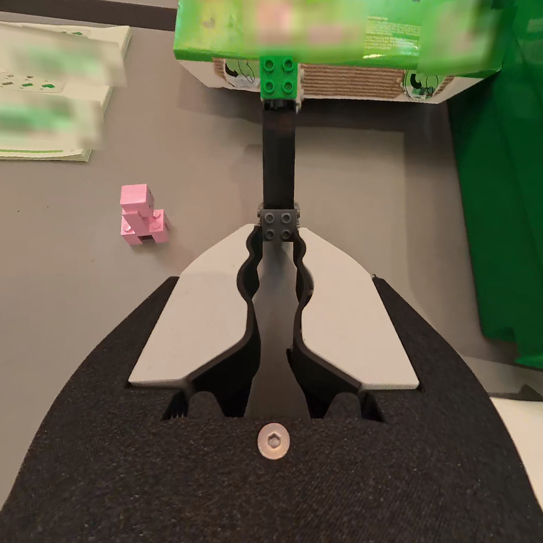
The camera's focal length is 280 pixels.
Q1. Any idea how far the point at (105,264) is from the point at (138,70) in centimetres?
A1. 20 cm.

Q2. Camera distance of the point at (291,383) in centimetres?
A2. 15 cm.

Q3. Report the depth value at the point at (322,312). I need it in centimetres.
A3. 8 cm.

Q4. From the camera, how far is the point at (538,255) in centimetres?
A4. 13 cm.

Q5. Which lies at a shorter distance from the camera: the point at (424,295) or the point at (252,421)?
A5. The point at (252,421).

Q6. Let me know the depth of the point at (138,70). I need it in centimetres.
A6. 24 cm.

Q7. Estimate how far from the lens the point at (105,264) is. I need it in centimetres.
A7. 17 cm.

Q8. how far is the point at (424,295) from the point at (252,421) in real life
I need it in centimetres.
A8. 16 cm.

